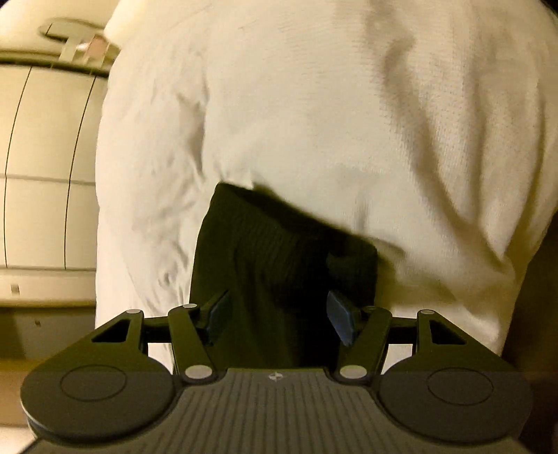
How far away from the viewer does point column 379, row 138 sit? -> around 15 cm
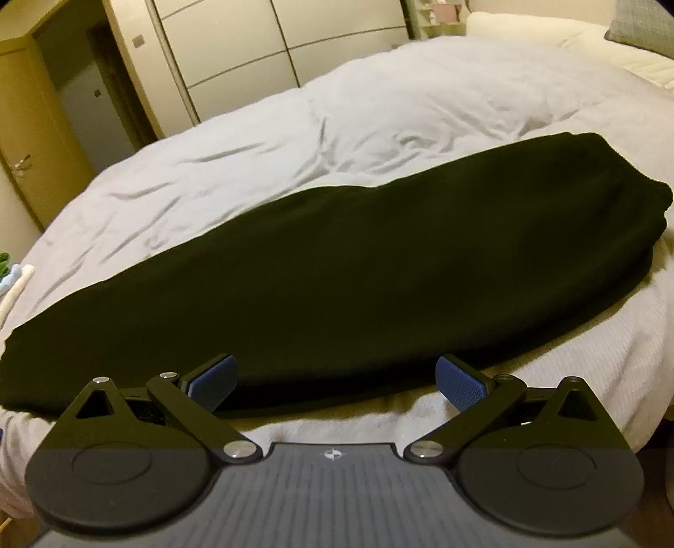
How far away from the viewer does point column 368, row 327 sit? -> around 19 cm
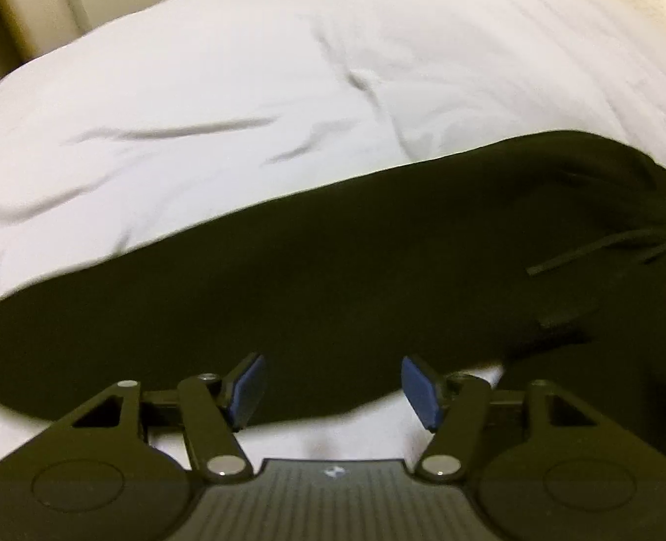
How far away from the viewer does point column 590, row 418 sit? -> around 7 cm
